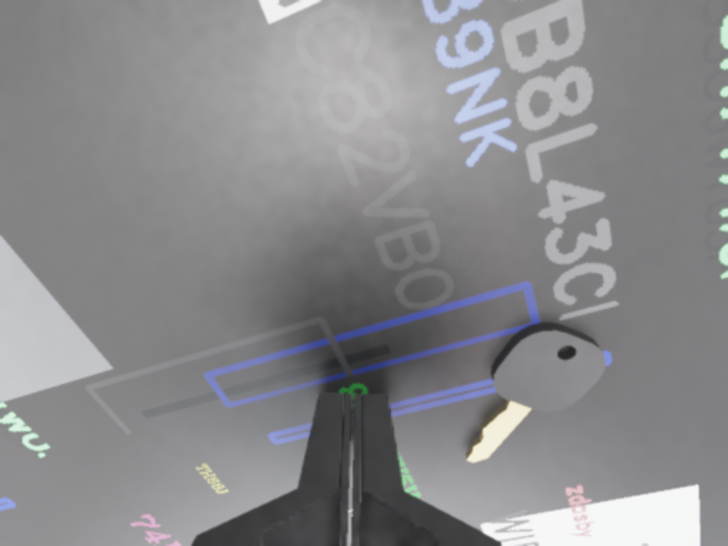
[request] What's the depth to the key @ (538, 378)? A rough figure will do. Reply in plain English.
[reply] The estimated depth of the key @ (538, 378) from the camera is 0.10 meters.
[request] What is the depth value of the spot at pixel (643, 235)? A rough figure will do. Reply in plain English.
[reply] The distance from the camera to the spot at pixel (643, 235) is 0.09 meters.
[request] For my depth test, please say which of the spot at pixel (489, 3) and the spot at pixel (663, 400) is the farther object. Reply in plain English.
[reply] Between the spot at pixel (489, 3) and the spot at pixel (663, 400), the greater distance from the camera belongs to the spot at pixel (663, 400).
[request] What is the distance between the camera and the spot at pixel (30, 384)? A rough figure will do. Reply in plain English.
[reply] Seen from the camera, the spot at pixel (30, 384) lies at a depth of 0.11 meters.
